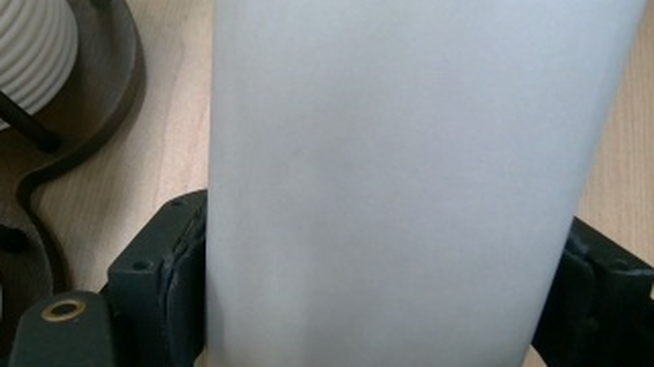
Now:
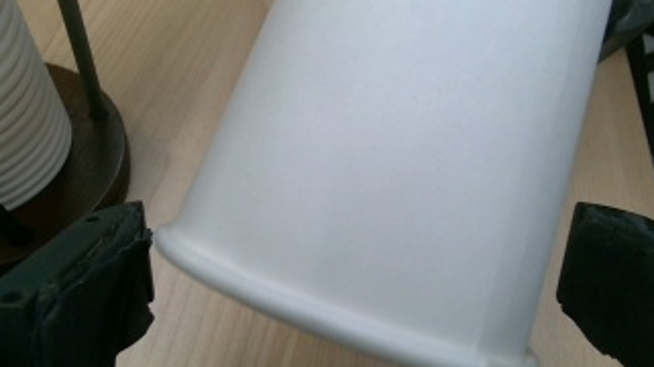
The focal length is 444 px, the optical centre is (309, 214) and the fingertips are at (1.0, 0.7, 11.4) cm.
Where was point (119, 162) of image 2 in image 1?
[132, 53]
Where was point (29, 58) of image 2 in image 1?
out of view
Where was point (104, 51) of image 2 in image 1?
out of view
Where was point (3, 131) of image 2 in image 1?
[8, 28]
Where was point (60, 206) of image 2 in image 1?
[81, 107]
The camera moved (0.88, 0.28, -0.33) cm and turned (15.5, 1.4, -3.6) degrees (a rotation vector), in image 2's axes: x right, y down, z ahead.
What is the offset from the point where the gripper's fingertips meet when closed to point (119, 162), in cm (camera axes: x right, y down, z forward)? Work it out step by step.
Same point in image 1: (132, 53)
Lens distortion: small
Corrected for the turn = (132, 53) rotated by (-15.5, -1.4, 3.6) degrees = (137, 168)
Parallax in x = 137 - 119 = 18 px
Pixels from centre = 137 - 309 = -172 px
Depth = (focal length * move right - pixels from centre * move ahead) / parallax = (444 * 0.88 - (-172) * (-0.33)) / 18 = (390.72 - 56.76) / 18 = 333.96 / 18 = 18.6 cm
Right of the camera = (x - centre x) * depth / focal length = (119 - 309) * 18.6 / 444 = -8.0 cm
Down from the camera = (y - centre y) * depth / focal length = (162 - 214) * 18.6 / 444 = -2.2 cm
From the fingertips = (right, down, depth) - fingertips = (-8.0, -2.2, 18.6) - (1.0, 0.7, 11.4) = (-9.0, -2.9, 7.2) cm
Would closing now pinch that exact spot? no
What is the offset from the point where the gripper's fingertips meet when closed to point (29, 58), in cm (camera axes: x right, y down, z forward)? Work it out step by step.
Same point in image 1: out of view, so can't triangulate
Depth by eye ≈ 15.1 cm
Right of the camera = (x - centre x) * depth / focal length = (29 - 309) * 15.1 / 444 = -9.5 cm
Down from the camera = (y - centre y) * depth / focal length = (58 - 214) * 15.1 / 444 = -5.3 cm
From the fingertips = (right, down, depth) - fingertips = (-9.5, -5.3, 15.1) - (1.0, 0.7, 11.4) = (-10.5, -6.0, 3.7) cm
Would closing now pinch that exact spot? no
